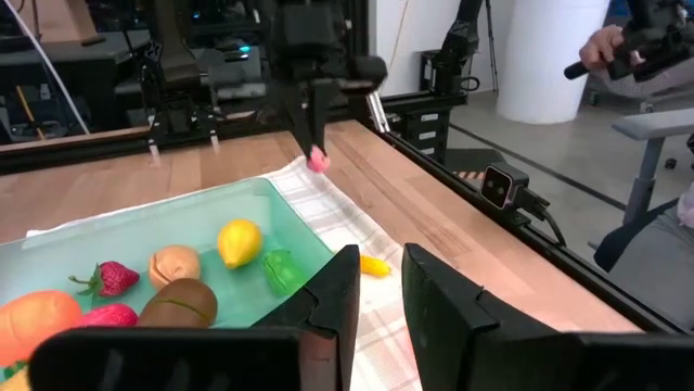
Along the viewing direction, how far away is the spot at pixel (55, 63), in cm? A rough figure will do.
Somewhere near 81 cm.
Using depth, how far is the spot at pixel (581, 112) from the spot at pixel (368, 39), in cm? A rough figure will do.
They're about 358 cm apart.
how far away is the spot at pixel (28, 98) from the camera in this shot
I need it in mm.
I'd say 1919 mm.
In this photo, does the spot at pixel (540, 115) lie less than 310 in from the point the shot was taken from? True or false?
true
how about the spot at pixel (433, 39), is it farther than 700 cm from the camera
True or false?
false
